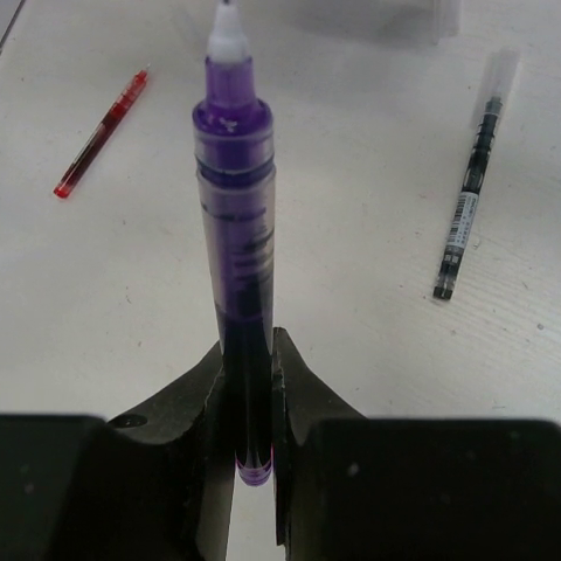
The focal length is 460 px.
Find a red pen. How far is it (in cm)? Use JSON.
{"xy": [98, 131], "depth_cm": 34.6}
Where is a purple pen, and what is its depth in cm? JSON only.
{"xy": [234, 233], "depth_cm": 6.5}
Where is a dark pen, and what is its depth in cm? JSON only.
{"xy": [471, 198], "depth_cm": 24.1}
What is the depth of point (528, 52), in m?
0.250
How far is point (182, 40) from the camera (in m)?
0.340
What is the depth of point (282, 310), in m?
0.278
